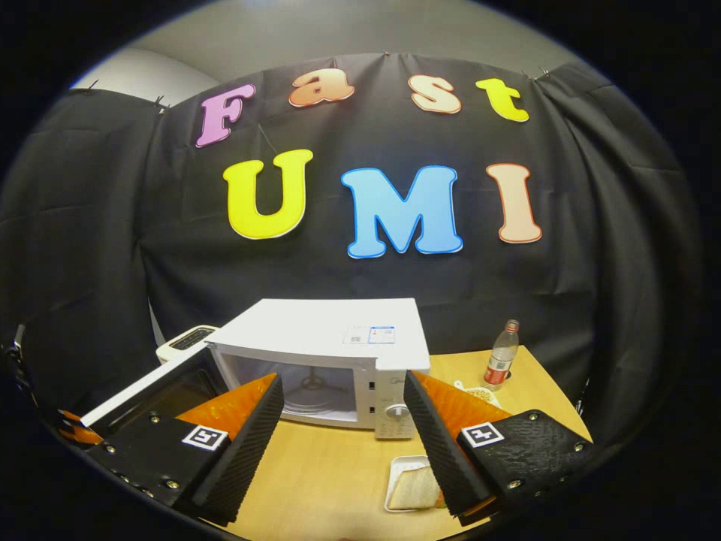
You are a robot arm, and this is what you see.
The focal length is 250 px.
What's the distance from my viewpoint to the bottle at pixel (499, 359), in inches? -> 18.1 inches.
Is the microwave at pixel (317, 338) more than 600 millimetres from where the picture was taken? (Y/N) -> N.
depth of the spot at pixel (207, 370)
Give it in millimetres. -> 345 millimetres.
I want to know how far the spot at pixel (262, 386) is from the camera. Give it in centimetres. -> 11.8 centimetres.
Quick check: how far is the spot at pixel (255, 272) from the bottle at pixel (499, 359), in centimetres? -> 73.6 centimetres.
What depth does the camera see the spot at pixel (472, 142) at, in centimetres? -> 60.2 centimetres.
